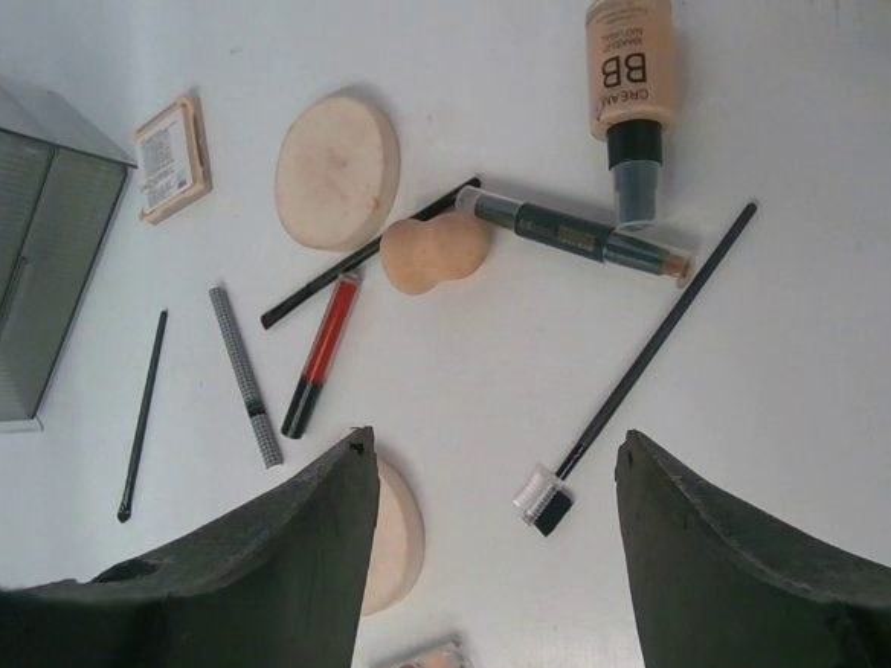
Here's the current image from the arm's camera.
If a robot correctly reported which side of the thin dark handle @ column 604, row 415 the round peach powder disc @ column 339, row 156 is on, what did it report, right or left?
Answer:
left
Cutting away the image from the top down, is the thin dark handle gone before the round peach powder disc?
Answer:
no
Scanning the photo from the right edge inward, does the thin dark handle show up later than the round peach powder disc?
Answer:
no
